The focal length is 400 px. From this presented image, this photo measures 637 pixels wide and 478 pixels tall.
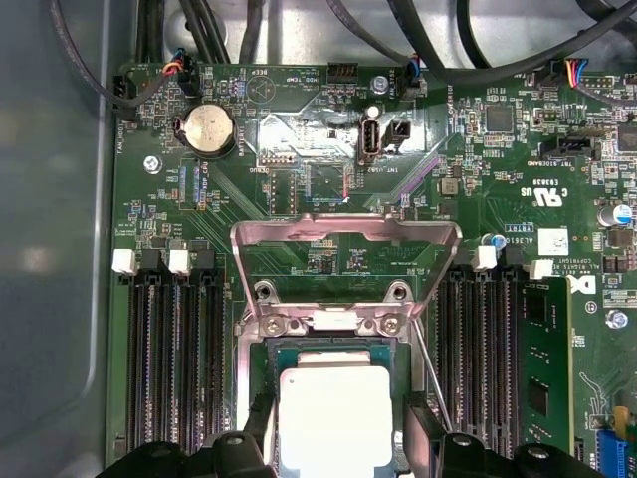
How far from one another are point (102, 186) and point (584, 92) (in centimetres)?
20.6

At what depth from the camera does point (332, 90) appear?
0.167 m

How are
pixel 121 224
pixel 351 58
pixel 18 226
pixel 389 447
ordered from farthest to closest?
pixel 351 58 → pixel 121 224 → pixel 389 447 → pixel 18 226

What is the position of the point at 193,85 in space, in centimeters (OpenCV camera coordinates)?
(-5.0, -6.4, 15.9)

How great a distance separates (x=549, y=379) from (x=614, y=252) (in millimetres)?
68

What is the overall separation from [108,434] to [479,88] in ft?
0.688

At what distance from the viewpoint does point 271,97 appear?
0.167 metres

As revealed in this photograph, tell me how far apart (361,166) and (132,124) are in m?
0.097

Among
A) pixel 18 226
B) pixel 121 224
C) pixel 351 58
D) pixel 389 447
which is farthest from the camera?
pixel 351 58

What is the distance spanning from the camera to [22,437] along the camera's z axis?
11.5cm

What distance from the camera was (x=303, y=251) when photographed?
16.3 cm

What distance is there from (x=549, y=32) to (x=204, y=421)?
23.3 centimetres

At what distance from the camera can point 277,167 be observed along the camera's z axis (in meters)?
0.165

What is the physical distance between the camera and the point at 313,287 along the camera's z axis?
0.162 metres

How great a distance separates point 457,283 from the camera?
160 millimetres

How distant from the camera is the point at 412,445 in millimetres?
127

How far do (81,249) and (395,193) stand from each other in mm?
124

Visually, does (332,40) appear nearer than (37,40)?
No

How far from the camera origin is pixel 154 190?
0.163 meters

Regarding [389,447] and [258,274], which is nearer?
[389,447]

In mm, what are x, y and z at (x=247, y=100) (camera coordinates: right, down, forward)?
(-29, -60, 166)

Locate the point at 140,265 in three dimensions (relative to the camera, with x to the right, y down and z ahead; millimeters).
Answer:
(-65, 8, 145)

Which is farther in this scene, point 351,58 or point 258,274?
point 351,58
